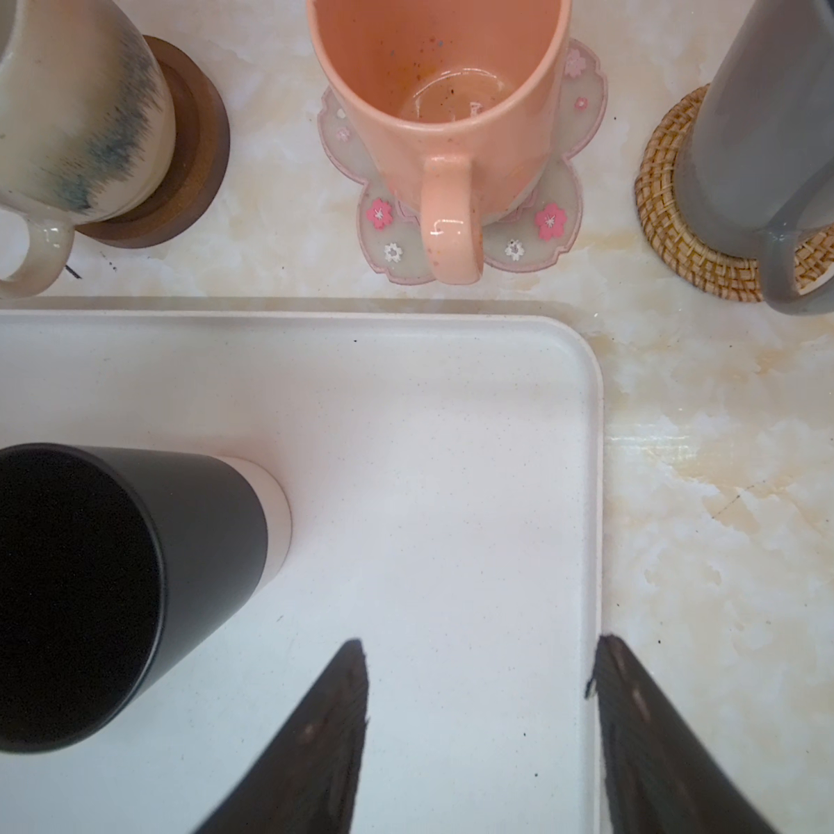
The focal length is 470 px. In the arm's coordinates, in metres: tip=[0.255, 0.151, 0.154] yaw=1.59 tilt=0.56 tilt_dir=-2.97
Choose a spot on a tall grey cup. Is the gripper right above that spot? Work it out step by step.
Tall grey cup: pixel (816, 122)
Where the gripper would land: (501, 533)
Error right in the picture ≈ 0.101 m
Error up in the picture ≈ 0.131 m
Picture right, in the arm's axes = (cos(yaw), sin(yaw)) = (cos(1.59), sin(1.59)) = (-0.019, 1.000)
Picture up, in the arm's axes = (-sin(yaw), cos(yaw)) = (-1.000, -0.019)
Move = error right × picture right + error up × picture up = 0.101 × (-0.019, 1.000) + 0.131 × (-1.000, -0.019) = (-0.133, 0.099) m
New position = tip + move = (0.255, 0.151) + (-0.133, 0.099) = (0.122, 0.250) m
Length of the move = √((-0.133)² + 0.099²) = 0.166 m
Lined up (within 0.02 m)? 0.166 ≥ 0.02, so no
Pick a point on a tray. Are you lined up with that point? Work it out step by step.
Tray: pixel (455, 434)
Where the gripper would land: (501, 533)
Error right in the picture ≈ -0.023 m
Error up in the picture ≈ 0.046 m
Picture right, in the arm's axes = (cos(yaw), sin(yaw)) = (cos(1.59), sin(1.59)) = (-0.019, 1.000)
Picture up, in the arm's axes = (-sin(yaw), cos(yaw)) = (-1.000, -0.019)
Move = error right × picture right + error up × picture up = -0.023 × (-0.019, 1.000) + 0.046 × (-1.000, -0.019) = (-0.046, -0.024) m
New position = tip + move = (0.255, 0.151) + (-0.046, -0.024) = (0.209, 0.127) m
Length of the move = √((-0.046)² + (-0.024)²) = 0.052 m
Lined up (within 0.02 m)? 0.052 ≥ 0.02, so no
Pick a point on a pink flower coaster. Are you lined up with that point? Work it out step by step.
Pink flower coaster: pixel (557, 208)
Where the gripper would land: (501, 533)
Error right in the picture ≈ 0.030 m
Error up in the picture ≈ 0.155 m
Picture right, in the arm's axes = (cos(yaw), sin(yaw)) = (cos(1.59), sin(1.59)) = (-0.019, 1.000)
Picture up, in the arm's axes = (-sin(yaw), cos(yaw)) = (-1.000, -0.019)
Move = error right × picture right + error up × picture up = 0.030 × (-0.019, 1.000) + 0.155 × (-1.000, -0.019) = (-0.156, 0.027) m
New position = tip + move = (0.255, 0.151) + (-0.156, 0.027) = (0.099, 0.178) m
Length of the move = √((-0.156)² + 0.027²) = 0.158 m
Lined up (within 0.02 m)? 0.158 ≥ 0.02, so no
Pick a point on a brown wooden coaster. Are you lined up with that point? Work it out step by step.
Brown wooden coaster: pixel (189, 144)
Where the gripper would land: (501, 533)
Error right in the picture ≈ -0.163 m
Error up in the picture ≈ 0.190 m
Picture right, in the arm's axes = (cos(yaw), sin(yaw)) = (cos(1.59), sin(1.59)) = (-0.019, 1.000)
Picture up, in the arm's axes = (-sin(yaw), cos(yaw)) = (-1.000, -0.019)
Move = error right × picture right + error up × picture up = -0.163 × (-0.019, 1.000) + 0.190 × (-1.000, -0.019) = (-0.187, -0.167) m
New position = tip + move = (0.255, 0.151) + (-0.187, -0.167) = (0.068, -0.016) m
Length of the move = √((-0.187)² + (-0.167)²) = 0.251 m
Lined up (within 0.02 m)? 0.251 ≥ 0.02, so no
